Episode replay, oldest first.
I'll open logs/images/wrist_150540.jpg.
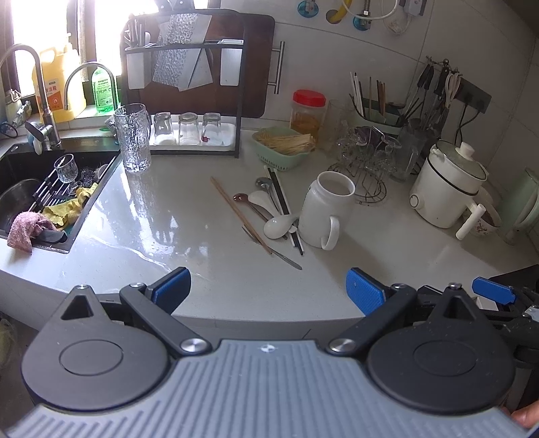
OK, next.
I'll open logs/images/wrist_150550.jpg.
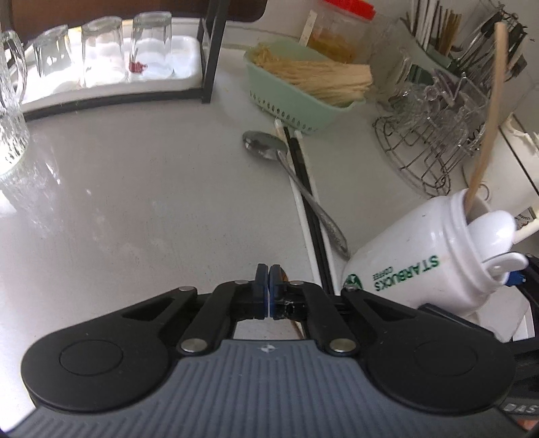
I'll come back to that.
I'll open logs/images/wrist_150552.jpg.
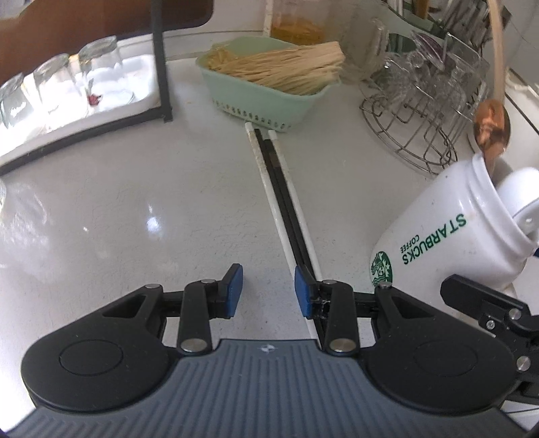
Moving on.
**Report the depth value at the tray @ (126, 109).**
22.5 centimetres

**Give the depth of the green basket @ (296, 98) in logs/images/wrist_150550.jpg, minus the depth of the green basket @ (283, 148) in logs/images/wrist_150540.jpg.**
-38.7 centimetres

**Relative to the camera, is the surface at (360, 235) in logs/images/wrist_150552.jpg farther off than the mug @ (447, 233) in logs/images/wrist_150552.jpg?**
yes

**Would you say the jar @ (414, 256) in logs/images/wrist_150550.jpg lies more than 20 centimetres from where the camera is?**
no

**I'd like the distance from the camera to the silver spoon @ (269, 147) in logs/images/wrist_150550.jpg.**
25.9 centimetres

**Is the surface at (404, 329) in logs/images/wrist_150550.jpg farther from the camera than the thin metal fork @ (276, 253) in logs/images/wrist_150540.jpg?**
no

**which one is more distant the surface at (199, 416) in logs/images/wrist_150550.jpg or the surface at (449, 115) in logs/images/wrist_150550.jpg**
the surface at (449, 115) in logs/images/wrist_150550.jpg

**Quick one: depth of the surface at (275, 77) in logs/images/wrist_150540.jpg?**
62.3 centimetres

